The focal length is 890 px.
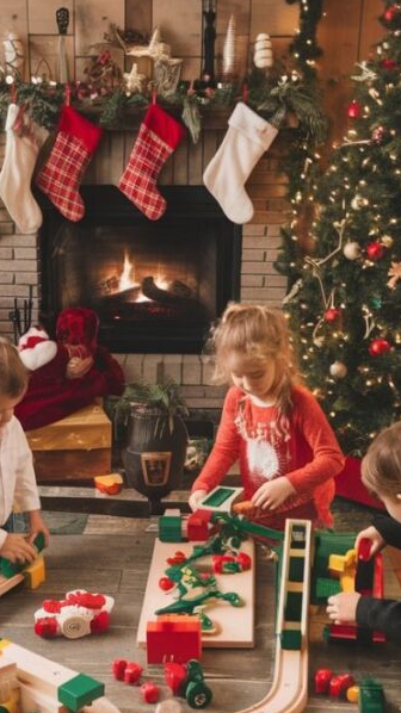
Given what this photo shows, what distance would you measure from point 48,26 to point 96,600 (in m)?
3.16

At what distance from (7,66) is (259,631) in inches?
126

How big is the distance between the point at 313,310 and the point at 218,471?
155 cm

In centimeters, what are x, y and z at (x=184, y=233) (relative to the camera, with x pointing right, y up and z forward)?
(-9, 65, 469)

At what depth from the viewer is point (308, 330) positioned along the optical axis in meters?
3.90

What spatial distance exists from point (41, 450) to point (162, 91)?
1762 millimetres

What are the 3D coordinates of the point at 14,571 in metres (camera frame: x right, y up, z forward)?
(-0.42, -0.49, 1.99)

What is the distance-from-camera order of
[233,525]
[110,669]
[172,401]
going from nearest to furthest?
1. [110,669]
2. [233,525]
3. [172,401]

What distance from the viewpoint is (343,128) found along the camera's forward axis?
14.9ft

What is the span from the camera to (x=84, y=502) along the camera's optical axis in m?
3.59

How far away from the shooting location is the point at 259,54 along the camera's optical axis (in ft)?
13.5

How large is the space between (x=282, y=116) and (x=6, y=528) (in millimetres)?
2527

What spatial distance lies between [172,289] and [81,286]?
1.60 ft

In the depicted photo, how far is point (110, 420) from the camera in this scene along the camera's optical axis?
4042mm

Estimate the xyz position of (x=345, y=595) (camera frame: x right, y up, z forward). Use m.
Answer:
(0.29, -0.48, 1.76)

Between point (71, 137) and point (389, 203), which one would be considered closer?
point (389, 203)

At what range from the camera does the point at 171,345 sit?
471cm

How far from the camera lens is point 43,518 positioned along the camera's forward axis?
2578mm

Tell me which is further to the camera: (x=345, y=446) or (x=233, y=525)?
(x=345, y=446)

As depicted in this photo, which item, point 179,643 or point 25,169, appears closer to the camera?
point 179,643

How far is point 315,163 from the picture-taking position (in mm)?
4355

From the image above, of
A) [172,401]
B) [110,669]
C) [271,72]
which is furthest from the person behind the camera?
[271,72]

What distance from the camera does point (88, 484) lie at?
12.5 feet
